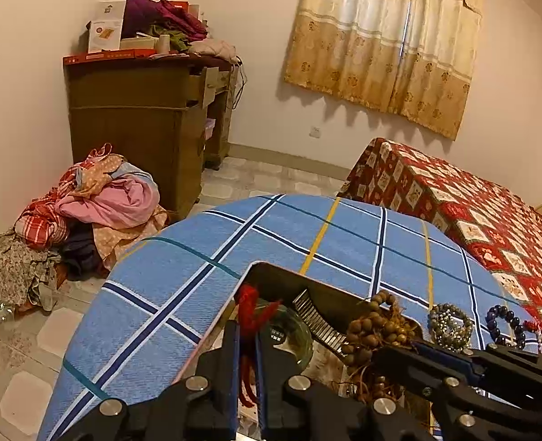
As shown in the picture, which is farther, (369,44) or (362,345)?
(369,44)

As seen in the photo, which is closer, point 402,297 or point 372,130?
point 402,297

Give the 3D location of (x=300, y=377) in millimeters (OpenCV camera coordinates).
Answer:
(10, 48, 76)

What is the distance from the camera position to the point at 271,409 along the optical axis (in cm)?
6.5

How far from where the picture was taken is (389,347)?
12.5 centimetres

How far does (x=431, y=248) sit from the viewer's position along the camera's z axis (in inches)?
14.78

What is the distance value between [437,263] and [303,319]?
10.26 inches

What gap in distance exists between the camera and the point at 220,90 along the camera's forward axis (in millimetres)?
1566

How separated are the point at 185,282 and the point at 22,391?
843 millimetres

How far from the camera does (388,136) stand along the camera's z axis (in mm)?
2094

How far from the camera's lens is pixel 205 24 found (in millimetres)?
1622

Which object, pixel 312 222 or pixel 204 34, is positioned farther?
pixel 204 34

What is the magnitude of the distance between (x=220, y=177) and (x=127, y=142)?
34.73 inches

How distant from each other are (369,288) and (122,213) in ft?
3.028

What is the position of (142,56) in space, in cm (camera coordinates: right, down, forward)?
(-45.6, -63.8, 83.7)

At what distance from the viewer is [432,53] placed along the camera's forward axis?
1602 mm

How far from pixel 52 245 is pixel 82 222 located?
0.484 feet

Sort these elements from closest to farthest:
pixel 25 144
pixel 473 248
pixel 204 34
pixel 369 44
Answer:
pixel 473 248 → pixel 25 144 → pixel 204 34 → pixel 369 44

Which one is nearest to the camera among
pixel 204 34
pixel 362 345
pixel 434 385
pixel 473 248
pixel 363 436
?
pixel 363 436

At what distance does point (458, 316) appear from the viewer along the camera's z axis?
24.8 cm

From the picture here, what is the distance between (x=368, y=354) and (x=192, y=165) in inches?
49.66

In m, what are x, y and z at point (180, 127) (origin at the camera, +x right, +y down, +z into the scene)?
(-0.342, -0.372, 1.009)

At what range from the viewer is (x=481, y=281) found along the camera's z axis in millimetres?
332
